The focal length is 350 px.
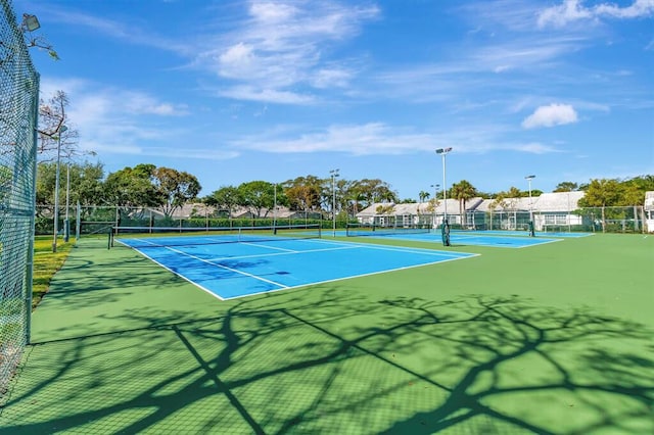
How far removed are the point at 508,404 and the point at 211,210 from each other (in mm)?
50094

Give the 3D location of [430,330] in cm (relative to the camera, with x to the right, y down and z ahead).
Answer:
(147, 160, 496)

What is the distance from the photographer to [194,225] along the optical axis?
34469 mm

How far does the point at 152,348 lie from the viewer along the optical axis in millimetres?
4316

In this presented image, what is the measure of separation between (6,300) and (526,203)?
60183 mm

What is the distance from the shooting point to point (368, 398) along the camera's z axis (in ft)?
10.3

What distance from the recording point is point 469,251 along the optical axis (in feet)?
53.5

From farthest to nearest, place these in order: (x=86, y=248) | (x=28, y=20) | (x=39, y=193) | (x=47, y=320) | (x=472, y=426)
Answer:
(x=39, y=193)
(x=86, y=248)
(x=47, y=320)
(x=28, y=20)
(x=472, y=426)

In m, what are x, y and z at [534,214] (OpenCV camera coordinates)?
(26.55, -0.33, 44.56)

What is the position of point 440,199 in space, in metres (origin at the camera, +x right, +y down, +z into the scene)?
(22.36, -3.51, 68.50)

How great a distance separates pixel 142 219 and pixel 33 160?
27239mm

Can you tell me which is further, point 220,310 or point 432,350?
point 220,310

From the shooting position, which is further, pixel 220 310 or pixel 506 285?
pixel 506 285

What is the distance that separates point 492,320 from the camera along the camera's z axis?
5.39 metres

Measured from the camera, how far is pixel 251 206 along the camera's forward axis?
2331 inches

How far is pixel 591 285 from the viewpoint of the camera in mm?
8109

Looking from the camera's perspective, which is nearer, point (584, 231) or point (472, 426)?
point (472, 426)

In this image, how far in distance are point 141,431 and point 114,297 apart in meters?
5.31

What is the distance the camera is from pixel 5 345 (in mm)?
3969

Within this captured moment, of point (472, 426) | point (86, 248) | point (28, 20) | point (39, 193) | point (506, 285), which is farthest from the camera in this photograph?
point (39, 193)

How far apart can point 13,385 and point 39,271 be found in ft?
28.4

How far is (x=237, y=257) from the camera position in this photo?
13.8m

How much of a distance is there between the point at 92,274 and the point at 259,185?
5404 centimetres
